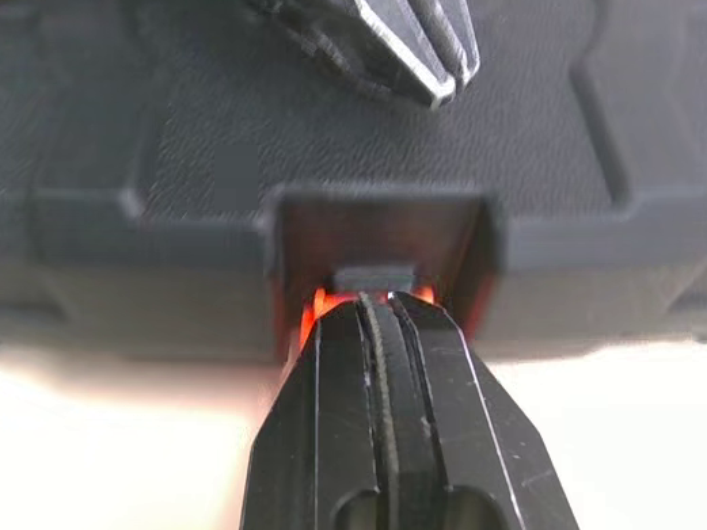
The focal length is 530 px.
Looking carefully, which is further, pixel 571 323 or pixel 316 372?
pixel 571 323

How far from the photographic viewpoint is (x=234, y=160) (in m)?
0.085

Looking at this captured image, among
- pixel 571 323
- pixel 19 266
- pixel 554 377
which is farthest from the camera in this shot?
pixel 554 377

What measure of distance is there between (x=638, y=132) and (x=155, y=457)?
0.384 feet

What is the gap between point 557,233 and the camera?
84 millimetres

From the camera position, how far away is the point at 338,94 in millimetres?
92

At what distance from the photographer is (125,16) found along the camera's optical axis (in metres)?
0.098

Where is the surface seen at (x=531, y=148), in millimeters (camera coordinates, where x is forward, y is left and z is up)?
(89, -29, 20)

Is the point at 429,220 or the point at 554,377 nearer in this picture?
the point at 429,220

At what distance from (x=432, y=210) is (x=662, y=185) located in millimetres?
38

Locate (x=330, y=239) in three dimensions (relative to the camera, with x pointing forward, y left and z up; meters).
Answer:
(0.091, 0.004, 0.005)

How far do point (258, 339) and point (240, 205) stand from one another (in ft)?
0.099

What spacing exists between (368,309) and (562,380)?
3.14 inches

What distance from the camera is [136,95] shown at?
90mm

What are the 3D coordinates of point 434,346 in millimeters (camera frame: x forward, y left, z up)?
(72, -11, -11)

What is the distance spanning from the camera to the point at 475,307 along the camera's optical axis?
0.319 feet

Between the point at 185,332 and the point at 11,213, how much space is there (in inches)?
1.35

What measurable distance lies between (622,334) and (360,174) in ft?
0.219

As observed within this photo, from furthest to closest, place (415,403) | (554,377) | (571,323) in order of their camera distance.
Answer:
(554,377) > (571,323) > (415,403)

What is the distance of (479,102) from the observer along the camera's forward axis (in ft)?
0.303

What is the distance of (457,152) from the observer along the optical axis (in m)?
0.088

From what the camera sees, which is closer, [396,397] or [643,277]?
[396,397]

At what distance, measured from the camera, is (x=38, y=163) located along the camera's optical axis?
0.084 meters
